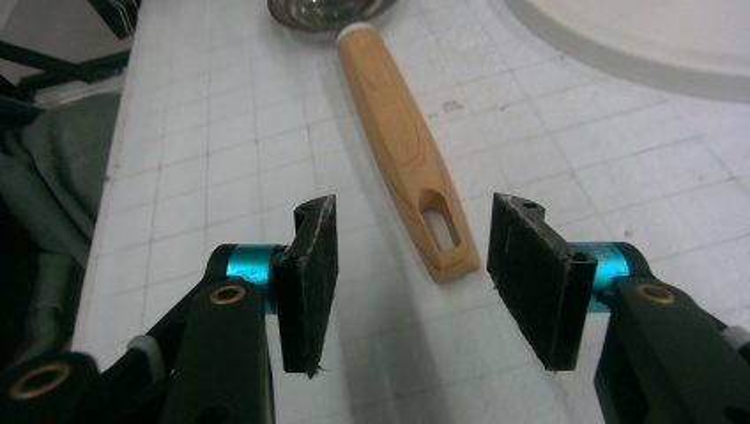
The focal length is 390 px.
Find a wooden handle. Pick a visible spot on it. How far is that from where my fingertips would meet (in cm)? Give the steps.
Where the fingertips would meet: at (405, 240), depth: about 11.2 cm
Wooden handle: at (402, 143), depth: about 13.6 cm
Ahead = object depth - fingertip depth = 13.6 - 11.2 = 2.4 cm
Right of the fingertips: about 0.1 cm
Down from the fingertips: about -3.2 cm
Total distance = sqrt(ahead^2 + right^2 + down^2) = sqrt(2.4^2 + 0.1^2 + (-3.2)^2) = 4.0 cm
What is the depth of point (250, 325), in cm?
6.0
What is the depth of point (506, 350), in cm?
11.2
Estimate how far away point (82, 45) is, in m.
1.43
